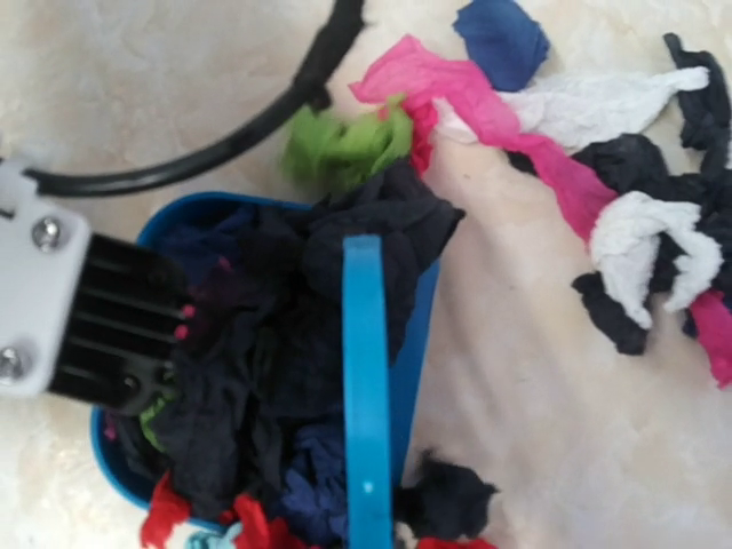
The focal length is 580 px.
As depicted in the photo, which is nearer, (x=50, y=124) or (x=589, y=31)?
(x=50, y=124)

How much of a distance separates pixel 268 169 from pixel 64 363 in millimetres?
148

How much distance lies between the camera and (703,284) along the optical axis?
191mm

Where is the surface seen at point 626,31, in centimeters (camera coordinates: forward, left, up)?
(26.7, -13.4, 12.3)

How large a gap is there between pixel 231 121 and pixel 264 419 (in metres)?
0.133

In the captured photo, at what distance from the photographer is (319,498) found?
171 millimetres

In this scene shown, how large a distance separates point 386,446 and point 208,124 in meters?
0.182

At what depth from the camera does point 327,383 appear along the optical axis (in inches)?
6.51

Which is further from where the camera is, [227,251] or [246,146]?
[246,146]

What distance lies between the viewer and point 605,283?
0.715 feet

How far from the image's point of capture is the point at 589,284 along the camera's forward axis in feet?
0.739

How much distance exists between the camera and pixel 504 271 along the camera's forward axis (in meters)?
0.232

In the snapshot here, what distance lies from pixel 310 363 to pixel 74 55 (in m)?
0.193

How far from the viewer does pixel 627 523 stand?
21.0cm

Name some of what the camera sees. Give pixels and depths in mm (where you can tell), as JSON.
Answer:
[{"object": "blue brush", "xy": [366, 378], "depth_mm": 105}, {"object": "black cable", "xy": [229, 143]}, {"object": "white-and-black block", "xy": [64, 307], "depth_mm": 105}]

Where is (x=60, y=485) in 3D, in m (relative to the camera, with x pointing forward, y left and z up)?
(0.202, 0.115, -0.081)

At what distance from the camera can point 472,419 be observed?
0.712ft

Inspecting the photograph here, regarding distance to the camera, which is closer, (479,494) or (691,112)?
(479,494)
